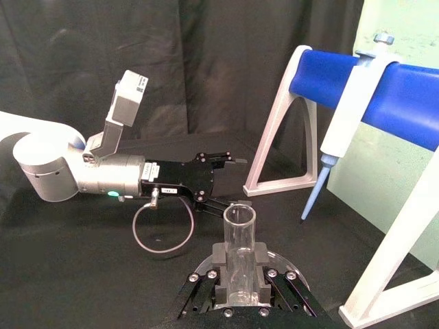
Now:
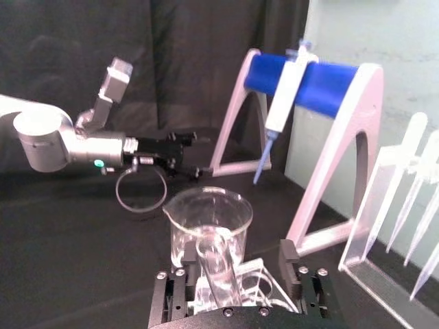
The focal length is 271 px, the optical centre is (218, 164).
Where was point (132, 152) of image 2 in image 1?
[151, 180]
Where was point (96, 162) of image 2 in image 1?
[109, 192]
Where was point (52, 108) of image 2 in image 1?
[62, 126]
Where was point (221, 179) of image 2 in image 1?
[259, 199]
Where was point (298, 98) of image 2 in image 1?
[367, 115]
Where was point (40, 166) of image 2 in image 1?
[46, 196]
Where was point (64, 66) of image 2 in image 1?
[87, 68]
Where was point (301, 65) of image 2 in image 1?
[377, 70]
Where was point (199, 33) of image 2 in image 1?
[234, 24]
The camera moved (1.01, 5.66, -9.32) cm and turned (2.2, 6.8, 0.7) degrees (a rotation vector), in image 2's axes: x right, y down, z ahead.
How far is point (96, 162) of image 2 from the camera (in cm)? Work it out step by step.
In image 1: (109, 192)
Lens distortion: small
Corrected for the turn = (109, 192) rotated by (-2.2, -6.8, -0.7) degrees = (69, 206)
Parallax in y = 206 - 162 = 44 px
Pixels from centre = 206 - 164 = 42 px
Depth = (focal length * move down - pixels from centre * move ahead) / parallax = (271 * 5.66 - 42 * (-9.32)) / 44 = (1533.86 - (-391.44)) / 44 = 1925.3 / 44 = 43.8 cm
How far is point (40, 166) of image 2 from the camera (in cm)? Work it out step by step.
In image 1: (46, 196)
Lens distortion: small
Corrected for the turn = (46, 196) rotated by (-2.2, -6.8, -0.7) degrees = (-4, 212)
Parallax in y = 212 - 166 = 46 px
Pixels from centre = 212 - 164 = 48 px
Depth = (focal length * move down - pixels from centre * move ahead) / parallax = (271 * 5.66 - 48 * (-9.32)) / 46 = (1533.86 - (-447.36)) / 46 = 1981.22 / 46 = 43.1 cm
